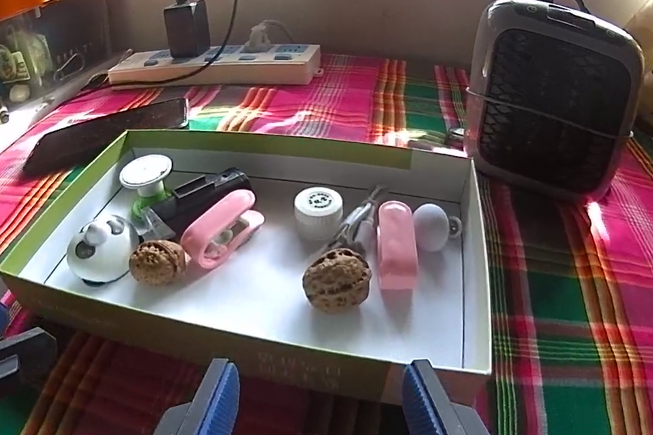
What's the white cap's width?
Answer:
1.0 in
Tell which is farther away: the white cap or the shallow green box.
Answer:
The white cap
Please estimate how far the small grey heater seen at (557, 108) lies from the shallow green box seen at (252, 346).
Answer:
8.9 in
